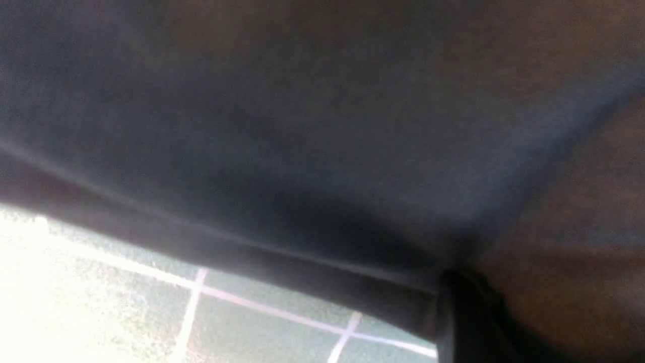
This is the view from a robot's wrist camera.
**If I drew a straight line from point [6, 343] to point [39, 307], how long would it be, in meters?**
0.023

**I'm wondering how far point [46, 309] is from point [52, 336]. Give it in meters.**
0.011

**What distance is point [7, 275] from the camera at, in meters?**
0.138

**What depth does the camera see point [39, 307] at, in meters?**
0.143

